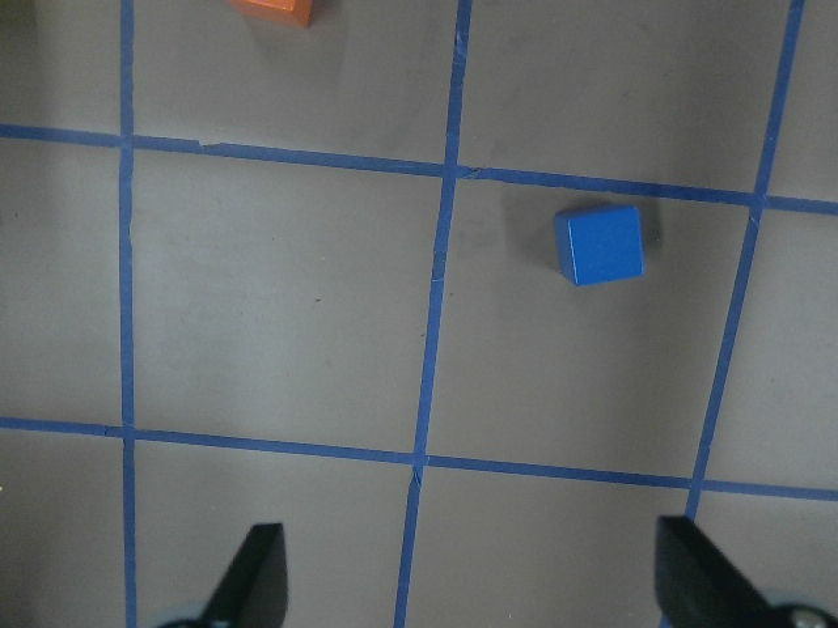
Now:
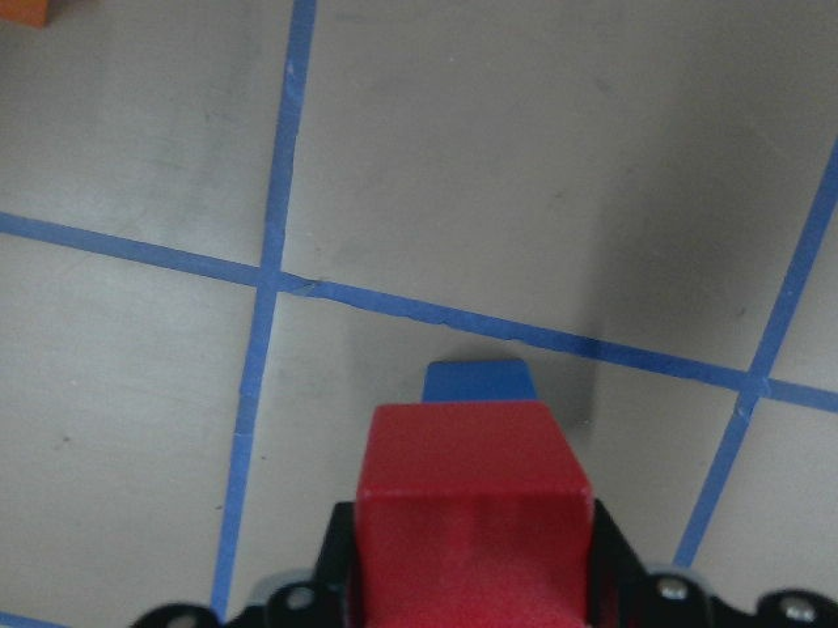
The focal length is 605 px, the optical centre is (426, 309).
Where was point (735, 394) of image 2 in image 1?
[747, 208]
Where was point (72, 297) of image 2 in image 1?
[324, 200]
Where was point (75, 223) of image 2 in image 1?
[326, 150]
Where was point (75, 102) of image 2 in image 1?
[327, 73]
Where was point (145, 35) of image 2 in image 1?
[370, 28]
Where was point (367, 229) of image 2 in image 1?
[510, 131]
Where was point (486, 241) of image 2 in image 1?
[583, 129]
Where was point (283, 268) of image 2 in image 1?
[458, 163]
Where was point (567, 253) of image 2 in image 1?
[633, 130]
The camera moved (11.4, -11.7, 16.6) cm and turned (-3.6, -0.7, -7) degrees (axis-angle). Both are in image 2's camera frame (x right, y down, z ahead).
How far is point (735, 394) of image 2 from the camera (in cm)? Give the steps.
Match in image 1: (747, 208)
Lens distortion: small
Corrected for the turn = (747, 208) rotated by (3.6, 0.7, 7) degrees = (772, 209)
Parallax in y = 209 - 394 = -185 px
Pixels from centre = 209 - 309 = -100 px
Depth = (focal length · move down - pixels from centre · move ahead) / parallax = (605 · (-11.7) - (-100) · 16.6) / (-185) = (-7078.5 - (-1660)) / (-185) = -5418.5 / (-185) = 29.3 cm
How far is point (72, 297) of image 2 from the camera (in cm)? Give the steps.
Match in image 1: (324, 200)
Lens distortion: small
Corrected for the turn = (324, 200) rotated by (3.6, 0.7, 7) degrees = (347, 149)
Parallax in x = 347 - 72 = 275 px
Pixels from centre = 347 - 426 = -79 px
Depth = (focal length · move right - pixels from centre · move ahead) / parallax = (605 · 11.4 - (-79) · 16.6) / 275 = (6897 - (-1311.4)) / 275 = 8208.4 / 275 = 29.8 cm
